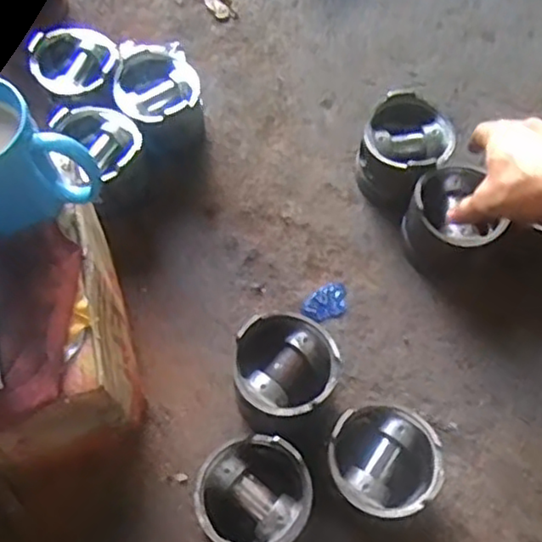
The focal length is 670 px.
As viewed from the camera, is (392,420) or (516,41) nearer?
(392,420)

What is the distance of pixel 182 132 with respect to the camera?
71.8cm

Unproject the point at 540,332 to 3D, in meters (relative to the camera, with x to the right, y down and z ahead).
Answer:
(0.277, 0.063, 0.687)

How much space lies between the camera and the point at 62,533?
1.948ft

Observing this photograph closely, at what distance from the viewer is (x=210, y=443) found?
0.630m

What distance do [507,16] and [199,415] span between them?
2.143ft

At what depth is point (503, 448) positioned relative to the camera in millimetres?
632

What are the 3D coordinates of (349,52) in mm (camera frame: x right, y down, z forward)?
(99, -275, 846)

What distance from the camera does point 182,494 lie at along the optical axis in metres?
0.607

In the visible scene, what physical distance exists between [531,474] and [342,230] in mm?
308

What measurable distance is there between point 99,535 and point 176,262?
0.279 meters

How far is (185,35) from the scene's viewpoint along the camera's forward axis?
0.850 metres

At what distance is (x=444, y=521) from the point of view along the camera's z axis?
0.603 m

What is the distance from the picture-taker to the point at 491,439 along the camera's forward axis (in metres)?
0.636

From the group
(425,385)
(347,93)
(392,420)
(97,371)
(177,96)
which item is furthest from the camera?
(347,93)

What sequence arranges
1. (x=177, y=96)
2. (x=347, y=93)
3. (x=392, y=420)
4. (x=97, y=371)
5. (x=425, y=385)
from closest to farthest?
(x=97, y=371)
(x=392, y=420)
(x=425, y=385)
(x=177, y=96)
(x=347, y=93)

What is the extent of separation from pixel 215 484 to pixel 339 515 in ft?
0.440

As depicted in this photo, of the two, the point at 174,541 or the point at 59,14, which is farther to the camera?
the point at 59,14

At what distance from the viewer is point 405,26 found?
86.4cm

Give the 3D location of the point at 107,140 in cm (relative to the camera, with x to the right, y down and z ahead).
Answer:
(-17.7, -14.1, 72.2)

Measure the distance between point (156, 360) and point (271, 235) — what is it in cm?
18.5

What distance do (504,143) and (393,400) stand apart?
0.863 feet

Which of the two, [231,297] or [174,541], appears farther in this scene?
[231,297]
